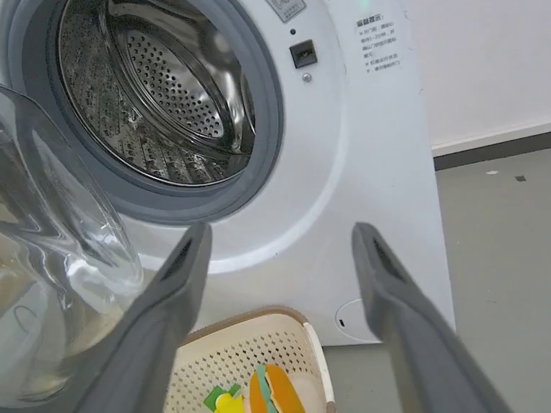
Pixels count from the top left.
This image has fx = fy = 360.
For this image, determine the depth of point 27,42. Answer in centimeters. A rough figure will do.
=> approximately 39 centimeters
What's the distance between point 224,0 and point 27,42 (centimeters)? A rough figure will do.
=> approximately 24 centimeters
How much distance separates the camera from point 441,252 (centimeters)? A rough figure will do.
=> approximately 44 centimeters
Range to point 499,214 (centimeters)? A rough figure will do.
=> approximately 74 centimeters
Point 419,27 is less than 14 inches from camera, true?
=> nope
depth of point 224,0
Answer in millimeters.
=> approximately 329 millimeters
